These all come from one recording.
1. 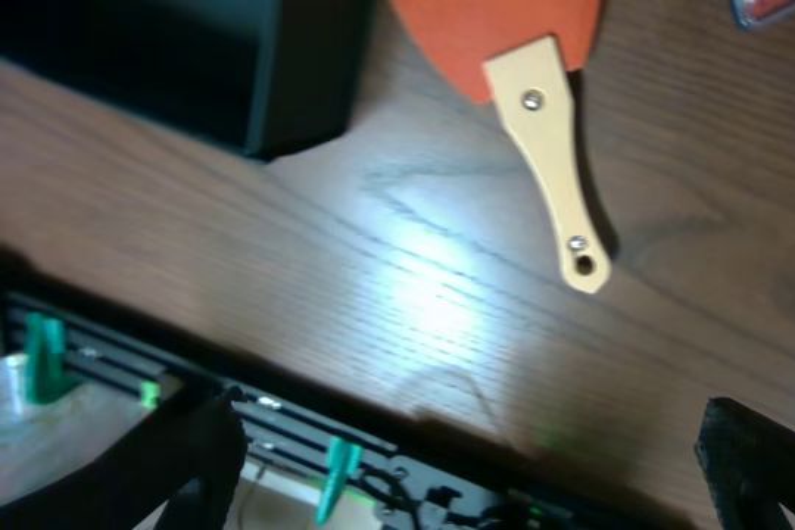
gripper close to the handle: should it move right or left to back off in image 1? Left.
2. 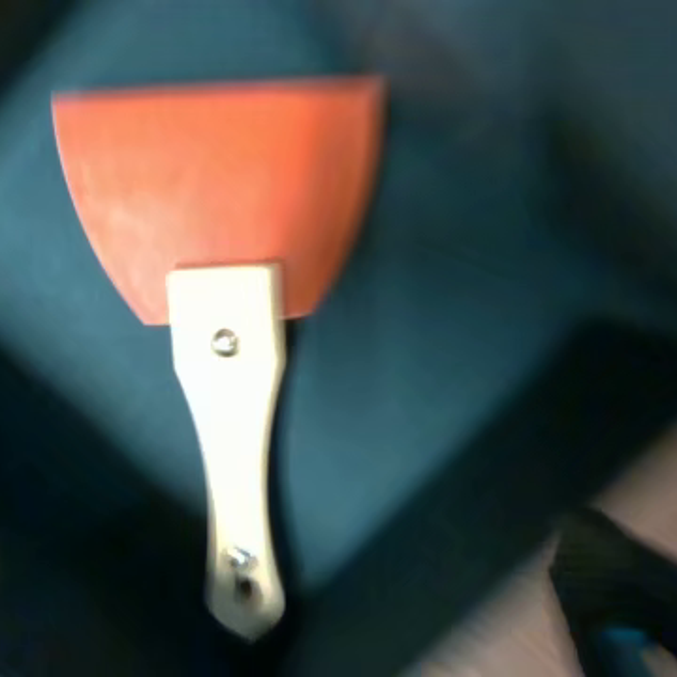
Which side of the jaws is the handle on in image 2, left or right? Left.
